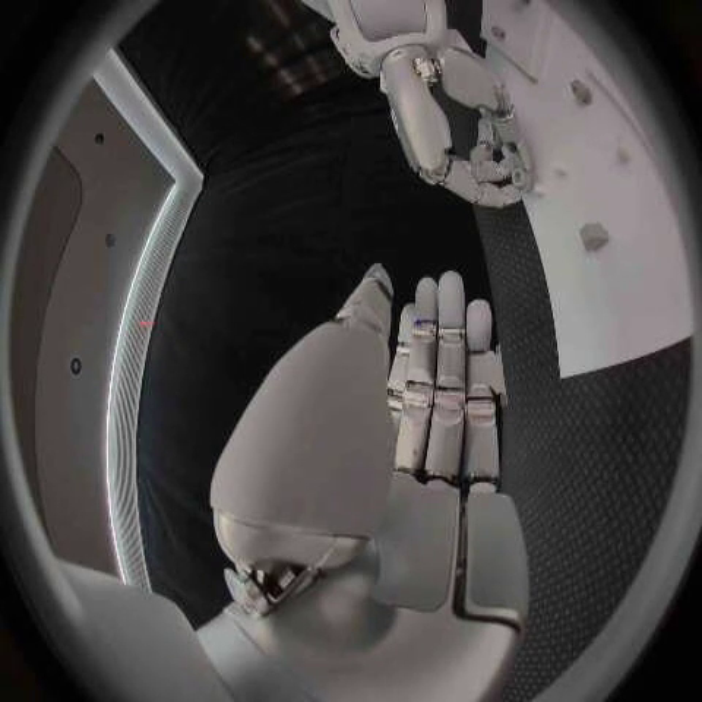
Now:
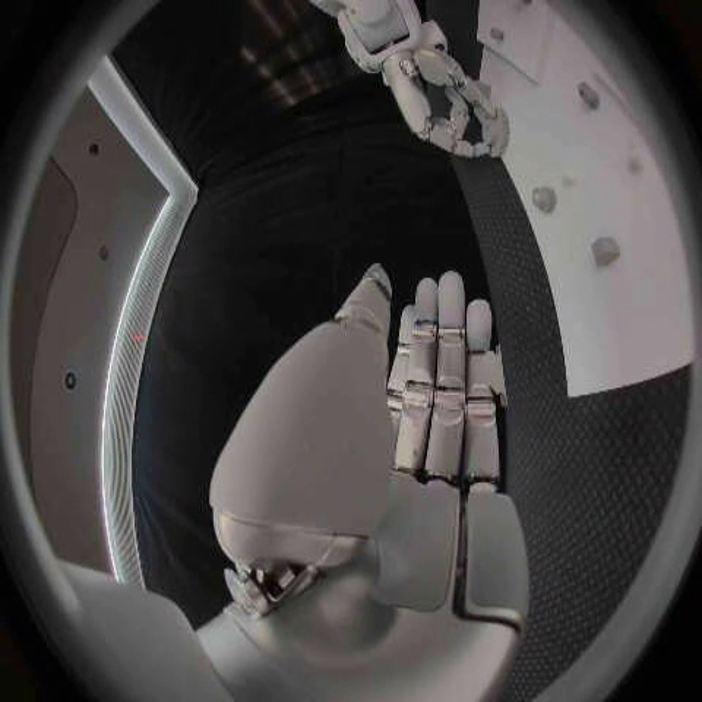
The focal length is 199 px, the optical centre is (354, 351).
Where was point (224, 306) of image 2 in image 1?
[230, 293]
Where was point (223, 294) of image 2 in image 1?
[228, 281]
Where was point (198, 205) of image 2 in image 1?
[203, 192]
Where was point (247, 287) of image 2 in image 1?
[253, 274]
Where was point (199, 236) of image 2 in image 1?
[205, 223]
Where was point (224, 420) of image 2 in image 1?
[229, 404]
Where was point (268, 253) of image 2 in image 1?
[273, 241]
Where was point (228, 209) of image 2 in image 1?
[234, 197]
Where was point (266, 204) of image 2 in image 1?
[272, 192]
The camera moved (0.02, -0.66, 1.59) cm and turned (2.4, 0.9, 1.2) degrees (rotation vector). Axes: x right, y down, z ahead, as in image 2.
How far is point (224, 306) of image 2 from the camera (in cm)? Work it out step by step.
In image 1: (230, 293)
Lens distortion: too large to triangulate
Depth ~ 76.9 cm
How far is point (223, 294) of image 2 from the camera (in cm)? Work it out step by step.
In image 1: (228, 281)
Lens distortion: too large to triangulate
Depth ~ 79.3 cm
